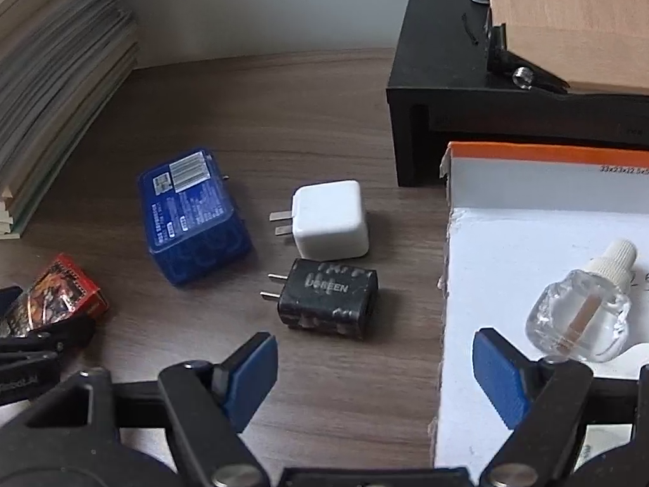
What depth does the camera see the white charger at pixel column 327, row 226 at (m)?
0.257 m
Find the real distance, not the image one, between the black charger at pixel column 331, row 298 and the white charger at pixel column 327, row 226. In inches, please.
1.7 in
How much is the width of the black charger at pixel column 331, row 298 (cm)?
4.8 cm
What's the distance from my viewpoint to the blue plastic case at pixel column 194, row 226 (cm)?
25.9 cm
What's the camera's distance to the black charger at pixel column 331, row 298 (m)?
0.231 m
